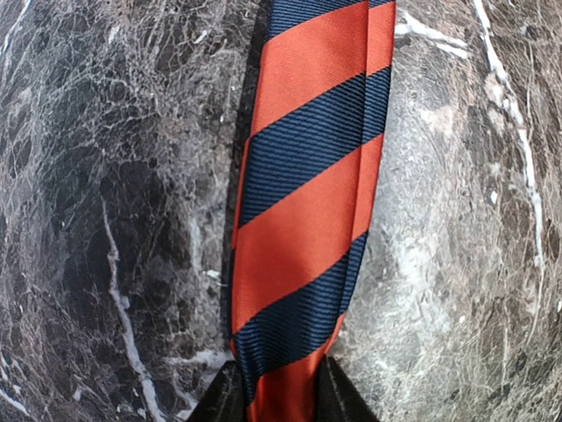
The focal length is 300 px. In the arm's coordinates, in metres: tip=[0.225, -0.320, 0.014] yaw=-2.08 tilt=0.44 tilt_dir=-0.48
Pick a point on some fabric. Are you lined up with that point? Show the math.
Fabric: pixel (309, 176)
Spot straight below the gripper: (280, 371)
Error right in the picture ≈ 0.009 m
Error up in the picture ≈ 0.064 m
Picture right, in the arm's axes = (cos(yaw), sin(yaw)) = (cos(-2.08), sin(-2.08)) = (-0.487, -0.873)
Picture up, in the arm's axes = (-sin(yaw), cos(yaw)) = (0.873, -0.487)
Move = error right × picture right + error up × picture up = 0.009 × (-0.487, -0.873) + 0.064 × (0.873, -0.487) = (0.051, -0.039) m
Goal = tip + move = (0.225, -0.320) + (0.051, -0.039) = (0.276, -0.359) m
Length of the move = √(0.051² + (-0.039)²) = 0.064 m
Lined up (within 0.02 m)? 0.064 ≥ 0.02, so no
